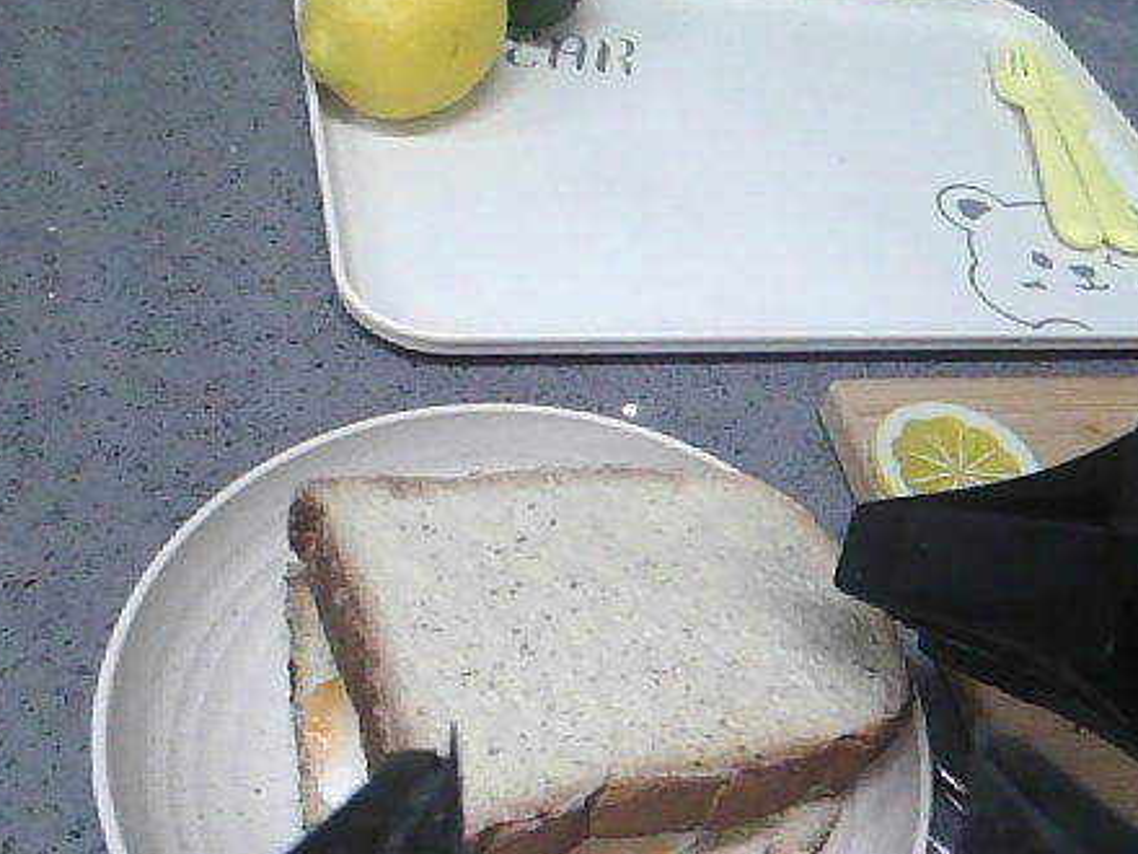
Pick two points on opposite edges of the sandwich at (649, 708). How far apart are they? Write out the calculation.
True size ≈ 14.5 cm
Edge pixels: (295, 725), (907, 697)
Size in the image = √((907 - 295)² + (725 - 697)²) = 613 px
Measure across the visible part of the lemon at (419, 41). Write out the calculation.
True size ≈ 7.2 cm
Edge pixels: (303, 41), (503, 41)
Size in the image = 503 - 303 = 200 px
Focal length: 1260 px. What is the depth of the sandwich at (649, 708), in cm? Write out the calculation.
Distance = focal length × true size / size in the image = 1260 × 14.5 / 613 = 29.8 cm
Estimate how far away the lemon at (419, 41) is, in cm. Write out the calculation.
Distance = focal length × true size / size in the image = 1260 × 7.2 / 200 = 45.4 cm
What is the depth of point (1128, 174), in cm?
59.1
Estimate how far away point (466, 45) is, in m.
0.466
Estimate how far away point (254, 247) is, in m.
0.424
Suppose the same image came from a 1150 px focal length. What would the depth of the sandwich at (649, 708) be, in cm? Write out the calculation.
Distance = focal length × true size / size in the image = 1150 × 14.5 / 613 = 27.2 cm
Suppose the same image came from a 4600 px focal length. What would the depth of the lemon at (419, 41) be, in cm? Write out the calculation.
Distance = focal length × true size / size in the image = 4600 × 7.2 / 200 = 165.6 cm
